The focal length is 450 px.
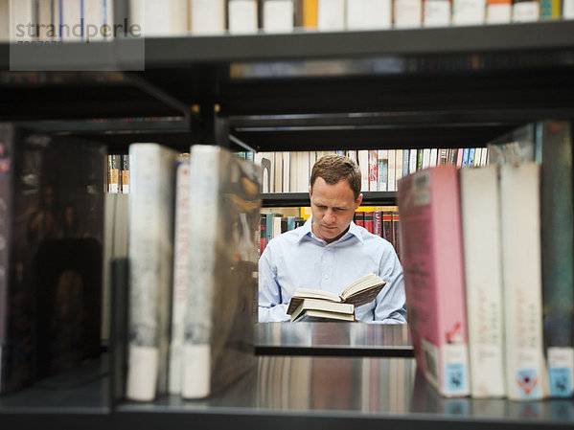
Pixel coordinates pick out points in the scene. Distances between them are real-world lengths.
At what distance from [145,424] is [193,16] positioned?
515mm

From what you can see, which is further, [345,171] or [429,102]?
[345,171]

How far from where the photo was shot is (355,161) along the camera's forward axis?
248 cm

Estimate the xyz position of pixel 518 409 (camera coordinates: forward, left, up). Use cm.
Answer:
(52, -26, -22)

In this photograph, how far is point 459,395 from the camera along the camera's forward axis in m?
0.55

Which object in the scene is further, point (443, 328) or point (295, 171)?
point (295, 171)

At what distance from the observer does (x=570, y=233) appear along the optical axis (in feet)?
1.84

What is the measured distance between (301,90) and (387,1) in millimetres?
184

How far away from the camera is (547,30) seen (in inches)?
19.0

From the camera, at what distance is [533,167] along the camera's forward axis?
54cm

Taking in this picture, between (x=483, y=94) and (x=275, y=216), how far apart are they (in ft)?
7.08

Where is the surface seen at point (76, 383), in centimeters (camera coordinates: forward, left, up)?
(60, 28, -23)

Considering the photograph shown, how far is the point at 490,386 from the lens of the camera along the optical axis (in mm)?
546

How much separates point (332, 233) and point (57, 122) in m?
1.78

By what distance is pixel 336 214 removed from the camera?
2328 millimetres

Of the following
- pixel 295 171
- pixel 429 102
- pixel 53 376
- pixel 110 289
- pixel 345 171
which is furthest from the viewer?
pixel 295 171

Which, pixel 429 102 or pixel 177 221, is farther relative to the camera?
pixel 429 102

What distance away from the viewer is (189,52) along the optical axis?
0.52 metres

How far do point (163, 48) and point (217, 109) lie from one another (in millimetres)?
223

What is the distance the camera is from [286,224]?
283cm

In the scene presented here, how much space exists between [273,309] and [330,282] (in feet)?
1.29

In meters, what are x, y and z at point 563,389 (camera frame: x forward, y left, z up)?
(0.54, -0.33, -0.21)

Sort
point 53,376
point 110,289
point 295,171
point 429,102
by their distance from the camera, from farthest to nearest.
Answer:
point 295,171 > point 429,102 > point 53,376 > point 110,289
